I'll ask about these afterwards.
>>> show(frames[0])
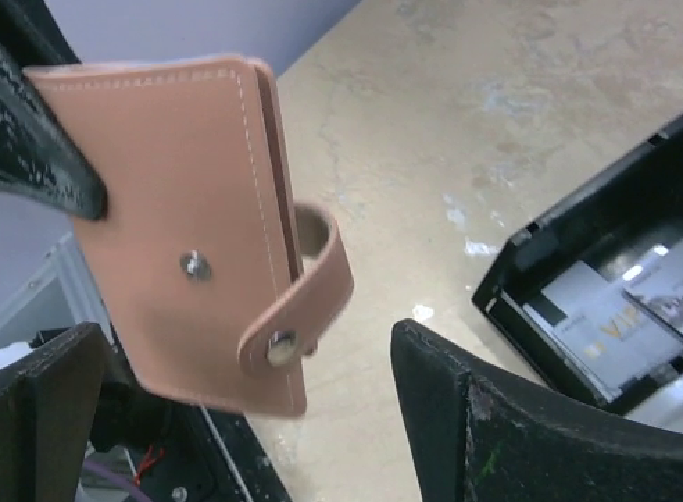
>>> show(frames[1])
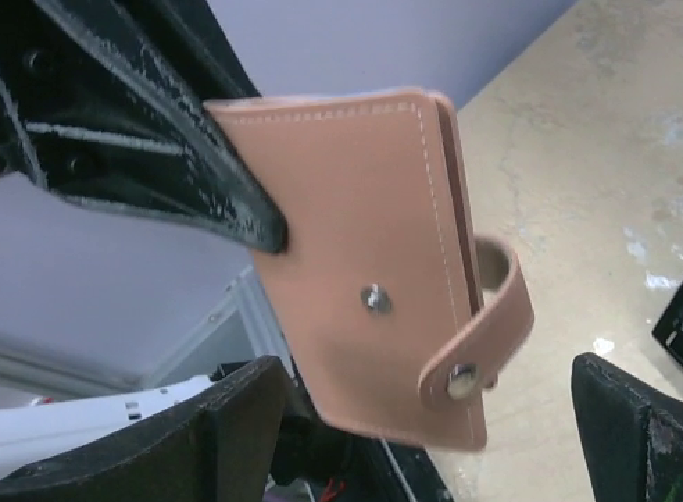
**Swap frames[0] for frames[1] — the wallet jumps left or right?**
right

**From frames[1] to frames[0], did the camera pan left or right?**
right

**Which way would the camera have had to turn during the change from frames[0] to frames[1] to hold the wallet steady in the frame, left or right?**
right

